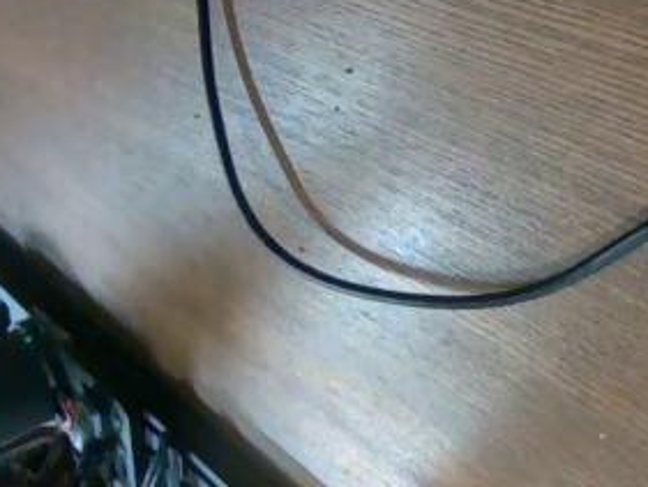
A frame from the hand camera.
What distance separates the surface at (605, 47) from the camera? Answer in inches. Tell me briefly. It's 7.2 inches away.
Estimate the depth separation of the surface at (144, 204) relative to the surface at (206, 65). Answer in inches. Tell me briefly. Around 3.6 inches, I think.
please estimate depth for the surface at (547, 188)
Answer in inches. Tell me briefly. Its depth is about 8.3 inches.
